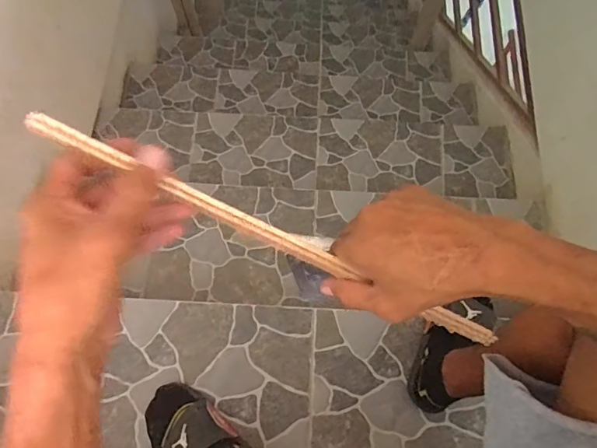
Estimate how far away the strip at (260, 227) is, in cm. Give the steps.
Opposite edges: (25, 115), (495, 337)
Real span: about 37.4 cm
Apparent span = sqrt((495 - 25)^2 + (337 - 115)^2) = 520 px
Focal length: about 430 px
Depth = focal length * real span / apparent span = 430 * 37.4 / 520 = 30.9 cm
